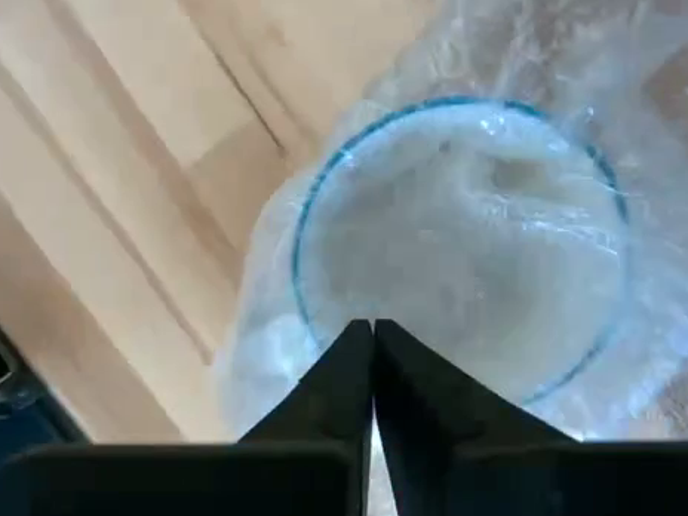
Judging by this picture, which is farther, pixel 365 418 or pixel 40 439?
pixel 40 439

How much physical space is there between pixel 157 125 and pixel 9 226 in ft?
0.320

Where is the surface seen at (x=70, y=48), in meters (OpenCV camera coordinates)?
(-0.128, -0.098, 0.220)

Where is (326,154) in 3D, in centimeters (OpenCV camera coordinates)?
(-0.8, -4.7, 22.2)

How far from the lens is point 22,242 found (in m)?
0.243

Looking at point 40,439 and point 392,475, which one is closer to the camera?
point 392,475

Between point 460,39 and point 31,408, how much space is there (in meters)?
0.292

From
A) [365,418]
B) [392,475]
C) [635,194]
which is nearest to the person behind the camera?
[365,418]

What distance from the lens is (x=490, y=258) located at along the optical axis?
223 millimetres

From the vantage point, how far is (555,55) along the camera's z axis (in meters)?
0.208

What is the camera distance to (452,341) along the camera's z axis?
0.753 feet

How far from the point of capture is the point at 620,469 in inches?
1.38

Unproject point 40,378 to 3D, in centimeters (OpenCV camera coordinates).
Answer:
(-16.8, 6.7, 26.0)

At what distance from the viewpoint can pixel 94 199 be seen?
9.26 inches

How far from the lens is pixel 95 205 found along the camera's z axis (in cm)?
23.6

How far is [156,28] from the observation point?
0.216 metres

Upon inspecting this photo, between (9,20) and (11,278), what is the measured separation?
127 mm

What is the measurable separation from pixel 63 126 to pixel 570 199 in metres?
0.240

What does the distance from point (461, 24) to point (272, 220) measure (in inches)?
4.74

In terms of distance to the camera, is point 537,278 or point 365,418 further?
point 537,278

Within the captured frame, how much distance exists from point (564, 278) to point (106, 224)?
223 mm

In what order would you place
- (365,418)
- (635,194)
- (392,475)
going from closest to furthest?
(365,418), (392,475), (635,194)

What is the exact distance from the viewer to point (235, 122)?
223 mm
